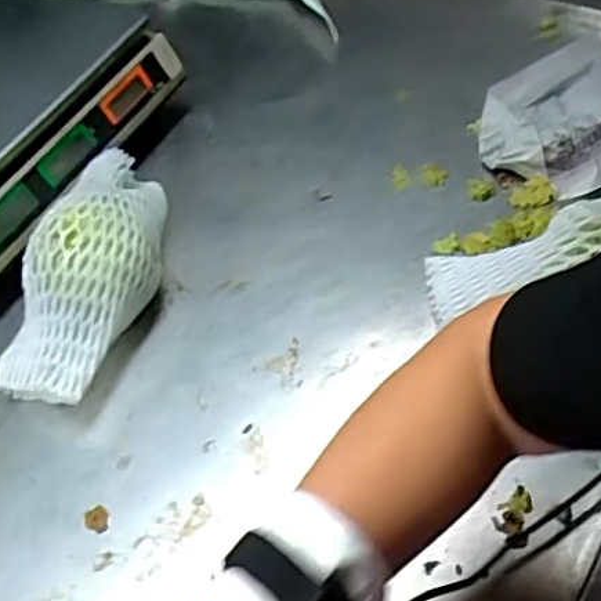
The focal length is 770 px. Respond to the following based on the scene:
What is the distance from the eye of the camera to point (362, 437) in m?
0.369

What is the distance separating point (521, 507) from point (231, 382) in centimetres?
23.7

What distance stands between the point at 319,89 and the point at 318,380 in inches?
14.44

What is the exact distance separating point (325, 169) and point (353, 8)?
252mm

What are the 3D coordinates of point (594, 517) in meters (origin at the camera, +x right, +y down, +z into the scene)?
(0.194, 0.143, 0.503)

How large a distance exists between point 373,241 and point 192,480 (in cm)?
25.8

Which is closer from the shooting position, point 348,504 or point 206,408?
point 348,504

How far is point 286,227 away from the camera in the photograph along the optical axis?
2.300 feet

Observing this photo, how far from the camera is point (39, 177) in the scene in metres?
0.690

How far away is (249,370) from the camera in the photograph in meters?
0.616

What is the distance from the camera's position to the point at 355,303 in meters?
0.646

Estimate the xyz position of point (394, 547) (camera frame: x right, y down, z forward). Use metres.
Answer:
(0.044, 0.116, 0.363)

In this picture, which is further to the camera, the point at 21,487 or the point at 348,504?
the point at 21,487

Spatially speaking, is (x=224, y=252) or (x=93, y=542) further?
(x=224, y=252)

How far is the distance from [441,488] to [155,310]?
35.9 centimetres

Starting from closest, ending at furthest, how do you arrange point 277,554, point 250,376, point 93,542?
point 277,554, point 93,542, point 250,376

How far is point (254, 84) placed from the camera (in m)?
0.814

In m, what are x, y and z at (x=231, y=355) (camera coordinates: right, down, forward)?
(-0.055, 0.044, 0.627)

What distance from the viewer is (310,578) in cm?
33.6

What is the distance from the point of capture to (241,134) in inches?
30.23

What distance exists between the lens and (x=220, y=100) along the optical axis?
2.613 ft

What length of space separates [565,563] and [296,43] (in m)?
0.632

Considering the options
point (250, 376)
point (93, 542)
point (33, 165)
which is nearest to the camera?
point (93, 542)
